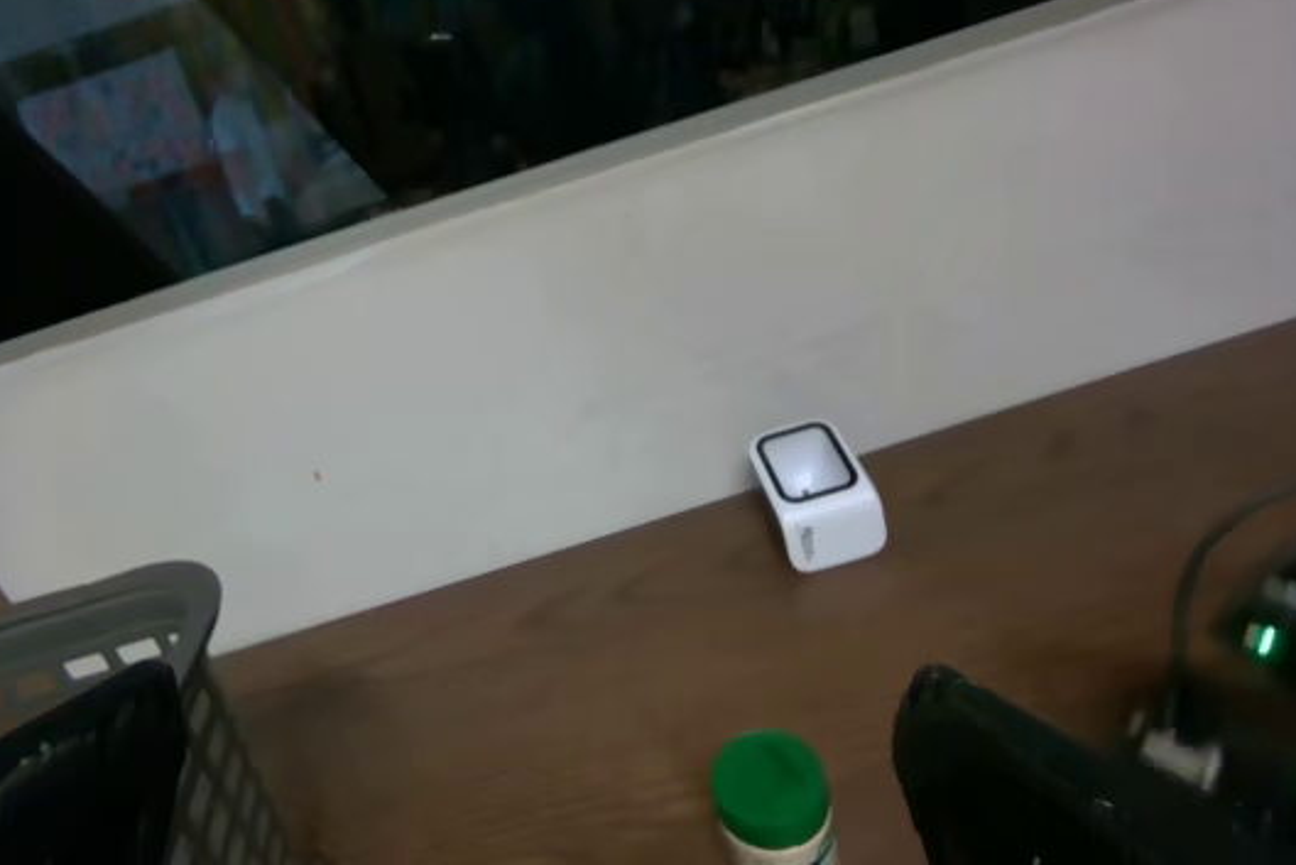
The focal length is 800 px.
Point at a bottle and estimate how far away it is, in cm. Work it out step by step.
Location: (772, 800)
Opposite edges: (714, 805), (831, 792)
Size in the image = √((831 − 714)² + (805 − 792)²) = 118 px
Real size ≈ 6.5 cm
Depth = focal length × real size / size in the image = 800 × 6.5 / 118 = 44.1 cm
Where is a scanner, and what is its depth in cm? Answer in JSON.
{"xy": [819, 496], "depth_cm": 69.2}
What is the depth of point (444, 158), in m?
0.708
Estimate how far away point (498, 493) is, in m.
0.805
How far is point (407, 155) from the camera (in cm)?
70.3
